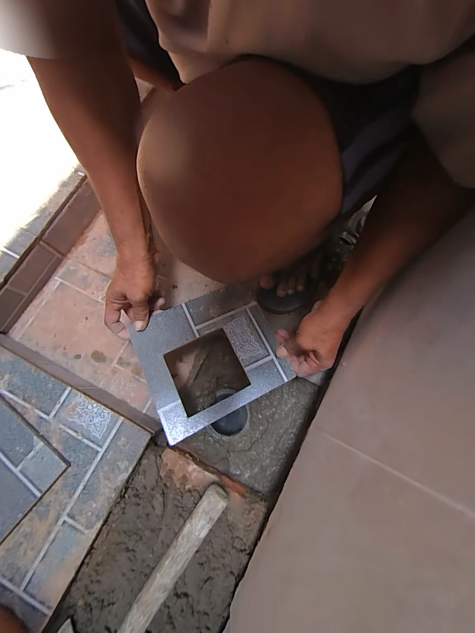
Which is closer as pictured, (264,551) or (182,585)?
(264,551)

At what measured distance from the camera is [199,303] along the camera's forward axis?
18.73 inches

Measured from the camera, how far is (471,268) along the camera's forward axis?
0.706 ft

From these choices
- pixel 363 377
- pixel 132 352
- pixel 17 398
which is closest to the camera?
pixel 363 377

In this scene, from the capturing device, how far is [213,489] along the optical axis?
0.385m

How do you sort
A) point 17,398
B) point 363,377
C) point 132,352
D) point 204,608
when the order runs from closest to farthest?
1. point 363,377
2. point 204,608
3. point 17,398
4. point 132,352

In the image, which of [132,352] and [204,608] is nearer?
[204,608]

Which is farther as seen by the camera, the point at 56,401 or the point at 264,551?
the point at 56,401

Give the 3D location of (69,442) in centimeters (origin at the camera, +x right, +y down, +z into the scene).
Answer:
(-26.2, 19.6, 40.9)

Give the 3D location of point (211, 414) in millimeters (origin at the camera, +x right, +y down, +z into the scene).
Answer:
(-40, 151, 407)

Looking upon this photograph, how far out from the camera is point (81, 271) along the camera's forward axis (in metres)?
0.566

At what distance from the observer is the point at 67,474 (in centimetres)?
39.9

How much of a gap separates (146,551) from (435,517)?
0.428 meters

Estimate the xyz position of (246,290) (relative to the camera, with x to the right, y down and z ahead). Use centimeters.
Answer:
(1.8, -4.8, 49.7)

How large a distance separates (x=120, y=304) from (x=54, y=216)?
25.1 cm

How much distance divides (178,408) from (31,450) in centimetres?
22.9

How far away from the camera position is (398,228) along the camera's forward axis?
0.306 m

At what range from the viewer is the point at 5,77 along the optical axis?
0.838 meters

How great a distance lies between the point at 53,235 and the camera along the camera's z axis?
515mm

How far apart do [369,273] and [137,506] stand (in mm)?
481

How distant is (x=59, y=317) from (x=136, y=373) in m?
0.199

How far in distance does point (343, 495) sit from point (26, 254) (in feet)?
1.995

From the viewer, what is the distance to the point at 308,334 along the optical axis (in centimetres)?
38.8
